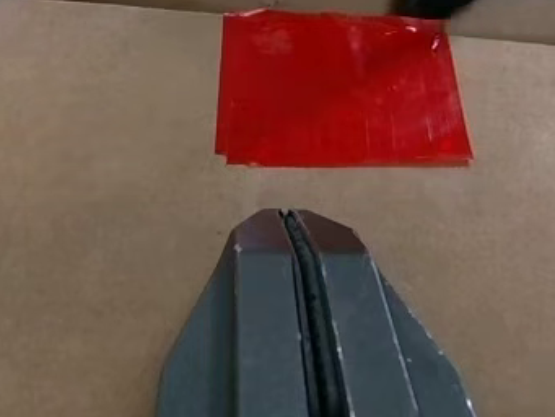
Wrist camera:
Q1. Is the spot at (380, 377) more distant from the camera than 2 in? Answer yes or no.
A1. Yes.

Q2. What is the true 3D distance from the spot at (331, 305) to the lid at pixel (342, 108)?
A2. 2.6 in.

Q3. Find the distance between the spot at (432, 85) and the camera.
A3. 5.1 in.

Q4. Does the camera see the spot at (297, 144) at a greater distance than the spot at (297, 294)? Answer yes or no.
A4. Yes.

Q5. which one is more distant the spot at (331, 305) or the lid at pixel (342, 108)
A5. The lid at pixel (342, 108).

